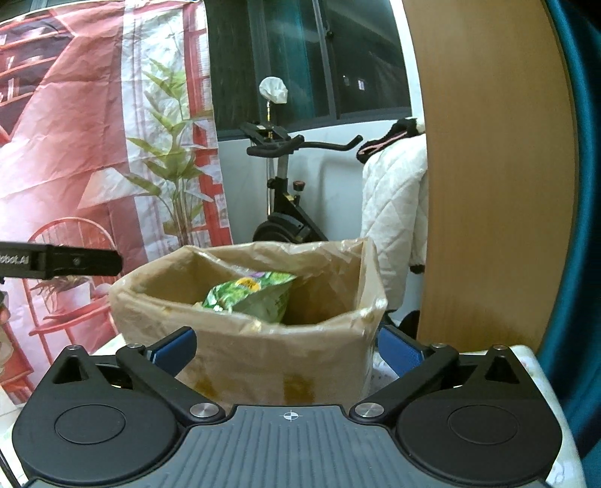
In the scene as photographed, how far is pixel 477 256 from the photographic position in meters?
0.487

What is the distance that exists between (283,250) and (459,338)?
1.591 ft

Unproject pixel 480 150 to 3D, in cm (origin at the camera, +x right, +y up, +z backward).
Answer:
(36.1, 21.1, -41.4)

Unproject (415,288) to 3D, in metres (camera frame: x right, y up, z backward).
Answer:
(0.428, -0.093, -0.897)

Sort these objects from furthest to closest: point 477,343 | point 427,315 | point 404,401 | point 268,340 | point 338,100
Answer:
point 338,100, point 427,315, point 477,343, point 268,340, point 404,401

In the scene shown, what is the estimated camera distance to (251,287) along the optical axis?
0.356m

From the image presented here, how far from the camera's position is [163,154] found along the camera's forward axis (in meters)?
0.978

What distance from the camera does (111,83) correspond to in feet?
2.432

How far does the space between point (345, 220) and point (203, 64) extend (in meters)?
1.072

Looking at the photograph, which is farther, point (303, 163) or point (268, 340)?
point (303, 163)

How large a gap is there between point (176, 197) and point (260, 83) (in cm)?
120.2

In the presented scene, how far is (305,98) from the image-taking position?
5.189 ft

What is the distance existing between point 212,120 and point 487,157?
106.7 cm

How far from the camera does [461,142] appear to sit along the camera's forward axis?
0.435 metres

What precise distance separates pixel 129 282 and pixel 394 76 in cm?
143.5

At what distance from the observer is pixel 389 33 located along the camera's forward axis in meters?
1.015

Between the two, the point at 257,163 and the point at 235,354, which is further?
the point at 257,163

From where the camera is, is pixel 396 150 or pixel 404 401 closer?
pixel 404 401

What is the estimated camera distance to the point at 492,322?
495mm

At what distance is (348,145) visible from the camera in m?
1.242

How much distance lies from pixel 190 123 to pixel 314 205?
2.811ft

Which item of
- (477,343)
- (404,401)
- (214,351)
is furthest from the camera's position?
(477,343)

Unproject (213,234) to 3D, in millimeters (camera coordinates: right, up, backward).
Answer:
(-343, 120, -1211)
